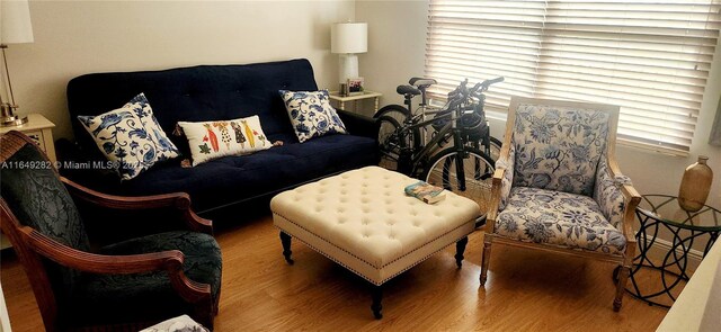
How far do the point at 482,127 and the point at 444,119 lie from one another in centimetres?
29

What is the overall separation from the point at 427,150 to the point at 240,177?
4.15ft

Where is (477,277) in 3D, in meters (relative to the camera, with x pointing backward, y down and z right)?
(-2.55, 0.59, 0.62)

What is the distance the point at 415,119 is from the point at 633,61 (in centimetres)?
143

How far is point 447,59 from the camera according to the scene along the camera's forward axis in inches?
145

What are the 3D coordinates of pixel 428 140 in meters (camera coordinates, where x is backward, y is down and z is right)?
(-3.82, -0.21, 0.54)

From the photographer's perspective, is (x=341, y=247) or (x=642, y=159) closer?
(x=341, y=247)

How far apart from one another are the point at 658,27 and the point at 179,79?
285 centimetres

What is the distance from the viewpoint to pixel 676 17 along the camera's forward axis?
100.0 inches

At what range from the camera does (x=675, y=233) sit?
2250 millimetres

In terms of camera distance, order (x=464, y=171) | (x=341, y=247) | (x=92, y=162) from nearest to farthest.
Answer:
(x=341, y=247), (x=92, y=162), (x=464, y=171)

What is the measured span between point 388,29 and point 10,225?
317cm

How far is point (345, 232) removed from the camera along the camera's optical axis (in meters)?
2.15

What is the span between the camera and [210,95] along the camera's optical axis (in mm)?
3258

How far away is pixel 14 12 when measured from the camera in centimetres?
233

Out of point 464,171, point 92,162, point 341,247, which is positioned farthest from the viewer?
point 464,171

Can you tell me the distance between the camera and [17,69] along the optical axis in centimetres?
272

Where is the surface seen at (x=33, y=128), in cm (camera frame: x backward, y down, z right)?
(-243, -19, -166)

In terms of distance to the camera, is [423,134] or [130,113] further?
[423,134]

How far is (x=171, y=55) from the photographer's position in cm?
330

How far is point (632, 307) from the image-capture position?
2.31 metres

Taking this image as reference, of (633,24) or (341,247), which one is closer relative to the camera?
(341,247)

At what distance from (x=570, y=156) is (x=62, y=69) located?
3000 mm
